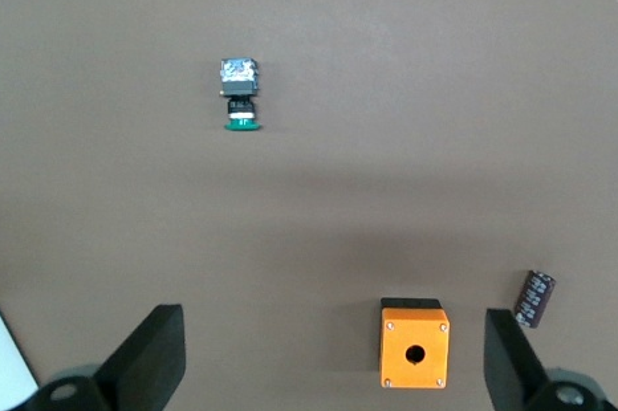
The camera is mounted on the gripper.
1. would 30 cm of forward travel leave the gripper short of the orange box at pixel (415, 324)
yes
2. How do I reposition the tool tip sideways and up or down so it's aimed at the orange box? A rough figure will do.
right by 6 cm; down by 19 cm
